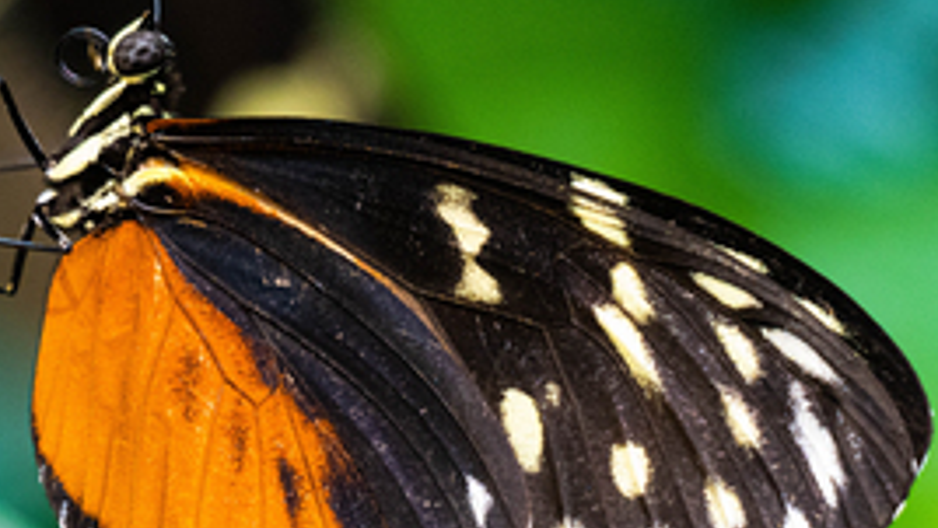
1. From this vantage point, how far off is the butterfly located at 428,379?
Seen from the camera, the butterfly located at 428,379 lies at a depth of 12.6 centimeters.
